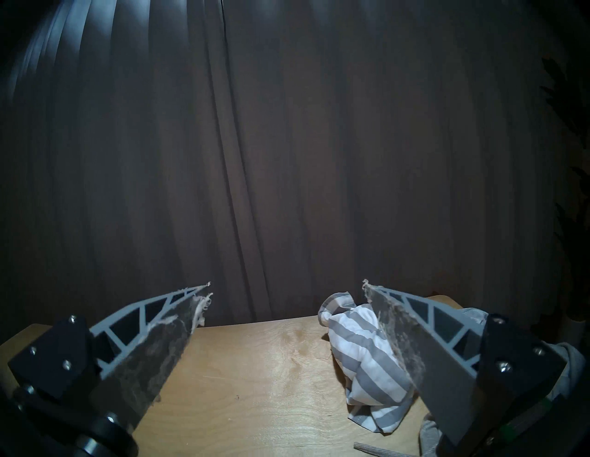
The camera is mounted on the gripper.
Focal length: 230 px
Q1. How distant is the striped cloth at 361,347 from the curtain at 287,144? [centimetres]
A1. 83.0 cm.

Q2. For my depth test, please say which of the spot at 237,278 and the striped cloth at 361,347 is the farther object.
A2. The spot at 237,278.

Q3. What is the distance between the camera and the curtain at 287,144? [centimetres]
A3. 91.3 cm.

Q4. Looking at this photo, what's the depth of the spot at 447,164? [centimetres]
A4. 93.1 cm.

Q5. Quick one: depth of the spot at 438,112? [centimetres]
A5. 87.9 cm.

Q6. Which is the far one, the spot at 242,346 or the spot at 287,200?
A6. The spot at 287,200.

